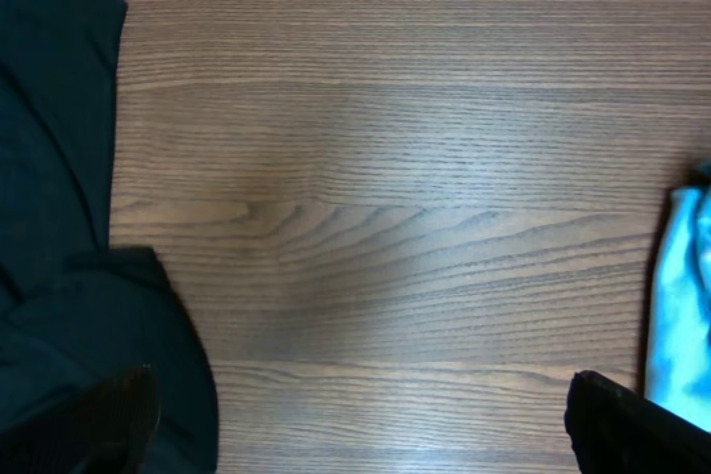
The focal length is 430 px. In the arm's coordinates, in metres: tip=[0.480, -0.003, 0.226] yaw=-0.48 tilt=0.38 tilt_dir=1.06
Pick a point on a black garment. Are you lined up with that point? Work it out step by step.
Black garment: pixel (63, 315)
Going straight down, the gripper lands at: (360, 259)
Offset right in the picture ≈ -0.220 m
Offset up in the picture ≈ -0.043 m
Picture right, in the arm's axes = (cos(yaw), sin(yaw)) = (cos(-0.48), sin(-0.48)) = (0.887, -0.462)
Picture up, in the arm's axes = (-sin(yaw), cos(yaw)) = (0.462, 0.887)
Move = offset right × picture right + offset up × picture up = -0.220 × (0.887, -0.462) + (-0.043) × (0.462, 0.887) = (-0.215, 0.063) m
Goal = tip + move = (0.480, -0.003) + (-0.215, 0.063) = (0.265, 0.060) m
Distance to move = √((-0.215)² + 0.063²) = 0.224 m
Lined up (within 0.02 m)? 0.224 ≥ 0.02, so no
